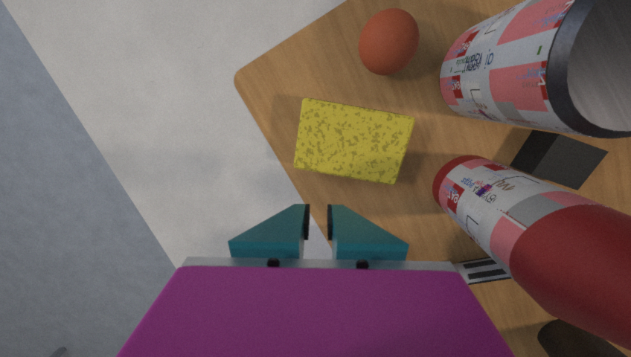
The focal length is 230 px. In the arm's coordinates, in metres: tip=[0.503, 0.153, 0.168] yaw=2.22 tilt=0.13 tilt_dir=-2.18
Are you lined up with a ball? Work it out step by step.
Ball: at (388, 42)
Spot straight below the gripper: (322, 165)
Error right in the picture ~ 0.044 m
Error up in the picture ~ 0.099 m
Picture right, in the arm's axes = (cos(yaw), sin(yaw)) = (cos(2.22), sin(2.22)) = (-0.605, 0.797)
Picture up, in the arm's axes = (-sin(yaw), cos(yaw)) = (-0.797, -0.605)
Move = error right * picture right + error up * picture up = 0.044 * (-0.605, 0.797) + 0.099 * (-0.797, -0.605) = (-0.106, -0.025) m
New position = tip + move = (0.503, 0.153) + (-0.106, -0.025) = (0.397, 0.128) m
Distance to move = sqrt((-0.106)**2 + (-0.025)**2) = 0.109 m
Lined up (within 0.02 m)? 0.109 >= 0.02, so no
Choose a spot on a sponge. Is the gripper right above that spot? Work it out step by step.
Sponge: at (352, 140)
Spot straight below the gripper: (322, 165)
Error right in the picture ~ 0.024 m
Error up in the picture ~ 0.030 m
Picture right, in the arm's axes = (cos(yaw), sin(yaw)) = (cos(2.22), sin(2.22)) = (-0.605, 0.797)
Picture up, in the arm's axes = (-sin(yaw), cos(yaw)) = (-0.797, -0.605)
Move = error right * picture right + error up * picture up = 0.024 * (-0.605, 0.797) + 0.030 * (-0.797, -0.605) = (-0.038, 0.001) m
New position = tip + move = (0.503, 0.153) + (-0.038, 0.001) = (0.465, 0.154) m
Distance to move = sqrt((-0.038)**2 + 0.001**2) = 0.038 m
Lined up (within 0.02 m)? 0.038 >= 0.02, so no
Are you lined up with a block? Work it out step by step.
Block: at (558, 158)
Spot straight below the gripper: (322, 165)
Error right in the picture ~ 0.193 m
Error up in the picture ~ 0.018 m
Picture right, in the arm's axes = (cos(yaw), sin(yaw)) = (cos(2.22), sin(2.22)) = (-0.605, 0.797)
Picture up, in the arm's axes = (-sin(yaw), cos(yaw)) = (-0.797, -0.605)
Move = error right * picture right + error up * picture up = 0.193 * (-0.605, 0.797) + 0.018 * (-0.797, -0.605) = (-0.131, 0.143) m
New position = tip + move = (0.503, 0.153) + (-0.131, 0.143) = (0.372, 0.296) m
Distance to move = sqrt((-0.131)**2 + 0.143**2) = 0.194 m
Lined up (within 0.02 m)? 0.194 >= 0.02, so no
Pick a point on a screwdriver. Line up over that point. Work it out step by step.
Screwdriver: at (481, 271)
Spot straight below the gripper: (322, 165)
Error right in the picture ~ 0.165 m
Error up in the picture ~ -0.102 m
Picture right, in the arm's axes = (cos(yaw), sin(yaw)) = (cos(2.22), sin(2.22)) = (-0.605, 0.797)
Picture up, in the arm's axes = (-sin(yaw), cos(yaw)) = (-0.797, -0.605)
Move = error right * picture right + error up * picture up = 0.165 * (-0.605, 0.797) + (-0.102) * (-0.797, -0.605) = (-0.019, 0.193) m
New position = tip + move = (0.503, 0.153) + (-0.019, 0.193) = (0.484, 0.346) m
Distance to move = sqrt((-0.019)**2 + 0.193**2) = 0.194 m
Lined up before moving (within 0.02 m)? 0.194 >= 0.02, so no
